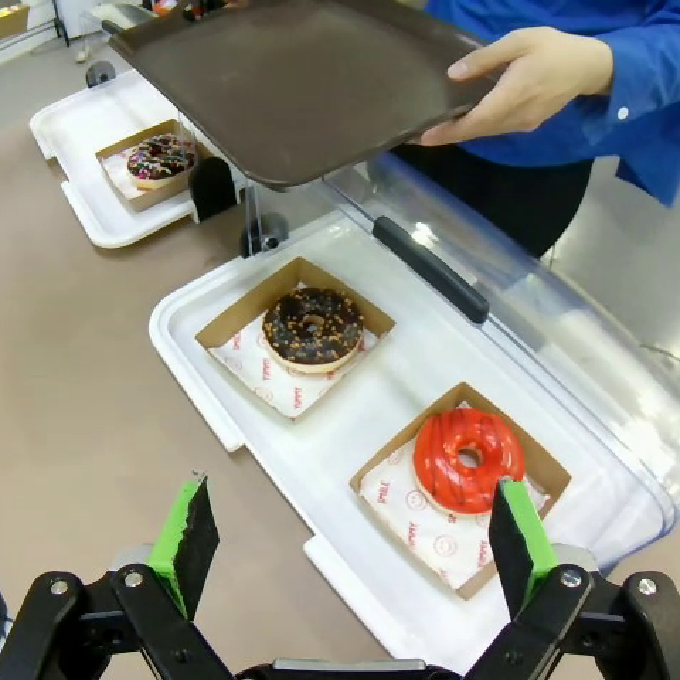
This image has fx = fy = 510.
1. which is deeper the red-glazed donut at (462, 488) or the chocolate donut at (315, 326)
the chocolate donut
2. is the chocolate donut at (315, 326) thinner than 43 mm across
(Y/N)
N
